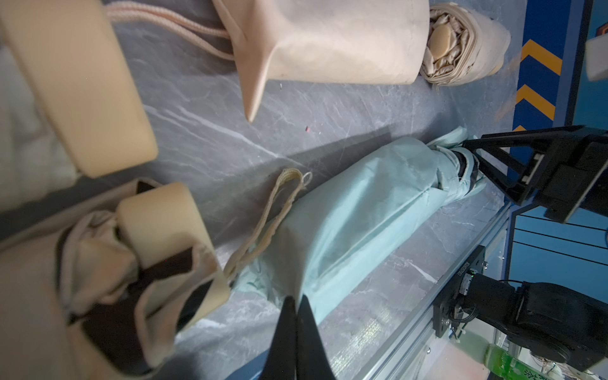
Is the spot at (276, 158) or is the spot at (383, 174) the farther one from the camera? Answer: The spot at (383, 174).
Compute the depth of the spot at (536, 353) in camera coordinates. Answer: Approx. 293 mm.
Does the camera see the spot at (397, 325) from a shorter distance than the spot at (250, 301)? Answer: Nope.
Depth of the spot at (147, 28) from the viewer? Answer: Approx. 90 mm.
Let me know the depth of the spot at (372, 252). Answer: Approx. 132 mm.
